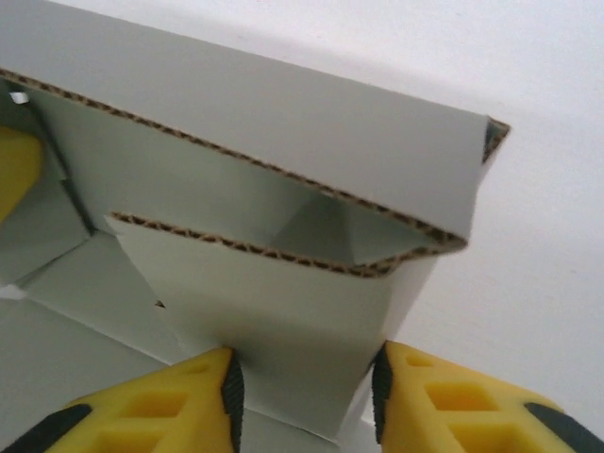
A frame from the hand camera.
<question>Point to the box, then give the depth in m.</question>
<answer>(283, 311), 0.069 meters</answer>
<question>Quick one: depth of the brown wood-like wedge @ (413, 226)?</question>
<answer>Not in view.</answer>
